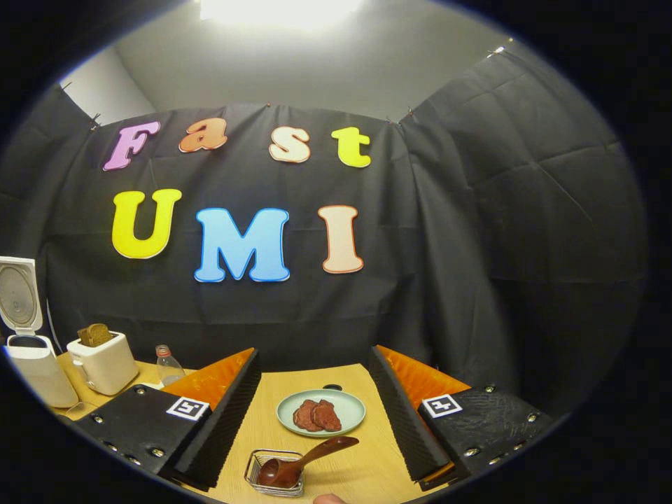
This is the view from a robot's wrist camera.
Question: How far off is the pale green plate near (320, 412) from whoever took this picture, in mm? A rough figure will do. Don't use digits.
Answer: three hundred fifty-eight millimetres

Question: Which sits closer to the camera, point (325, 313) or the small bottle near (166, 364), in this frame?
Answer: the small bottle near (166, 364)

Question: Point (444, 271) further away than point (337, 145)? (Y/N)
Answer: N

Question: distance from camera to point (453, 170), in mm? A rough figure will do. Don't use digits.
Answer: eight hundred thirty-two millimetres

Question: Length of the straight line joining the small bottle near (166, 364) and the pale green plate near (320, 412), in mm? A rough figure will do. Don't use digits.
Answer: three hundred thirty-four millimetres

